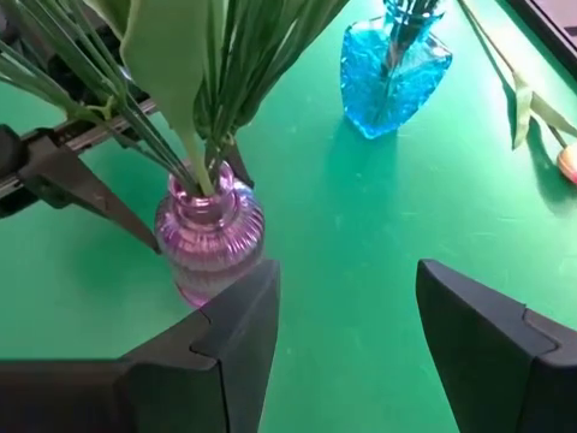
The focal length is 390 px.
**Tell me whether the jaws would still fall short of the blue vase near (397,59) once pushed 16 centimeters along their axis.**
Yes

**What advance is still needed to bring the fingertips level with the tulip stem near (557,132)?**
30.3 centimeters

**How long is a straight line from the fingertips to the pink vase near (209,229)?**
10.5 centimeters

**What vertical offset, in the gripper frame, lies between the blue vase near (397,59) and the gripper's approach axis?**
6.2 centimeters up

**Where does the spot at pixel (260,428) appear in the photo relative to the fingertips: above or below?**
Below

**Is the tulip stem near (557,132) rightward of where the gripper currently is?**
Yes

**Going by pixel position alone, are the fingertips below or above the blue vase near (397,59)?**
Below

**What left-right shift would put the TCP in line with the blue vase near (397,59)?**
4.7 centimeters to the right

